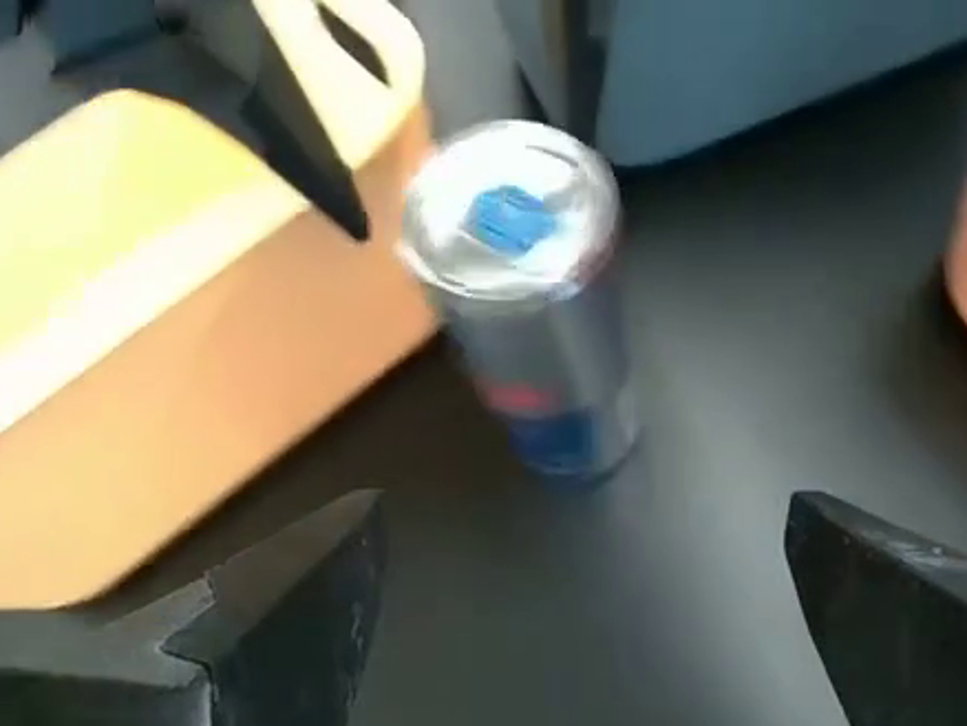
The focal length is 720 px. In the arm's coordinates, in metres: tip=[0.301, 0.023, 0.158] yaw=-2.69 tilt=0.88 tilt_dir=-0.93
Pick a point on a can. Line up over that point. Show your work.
Can: pixel (515, 199)
Going straight down, the gripper lands at: (653, 671)
Offset right in the picture ≈ -0.017 m
Offset up in the picture ≈ 0.088 m
Picture right, in the arm's axes = (cos(yaw), sin(yaw)) = (cos(-2.69), sin(-2.69)) = (-0.900, -0.436)
Picture up, in the arm's axes = (-sin(yaw), cos(yaw)) = (0.436, -0.900)
Move = offset right × picture right + offset up × picture up = -0.017 × (-0.900, -0.436) + 0.088 × (0.436, -0.900) = (0.054, -0.072) m
New position = tip + move = (0.301, 0.023) + (0.054, -0.072) = (0.355, -0.049) m
Length of the move = √(0.054² + (-0.072)²) = 0.090 m
Lined up before the move (within 0.02 m)? 0.090 ≥ 0.02, so no
